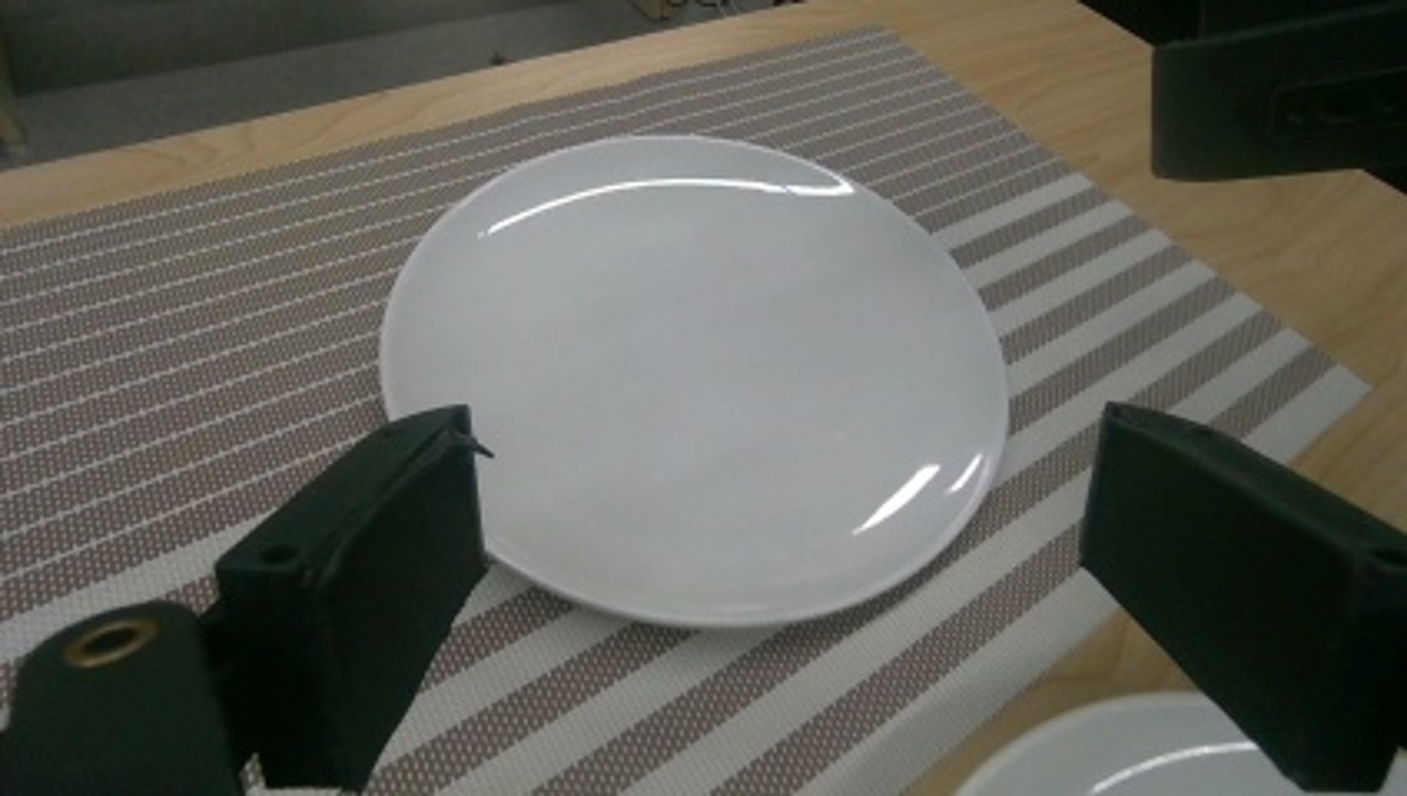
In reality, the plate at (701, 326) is 19.3 centimetres wide.
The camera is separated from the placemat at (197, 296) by 24.0 centimetres.
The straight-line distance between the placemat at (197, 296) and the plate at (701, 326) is 17.0 centimetres.
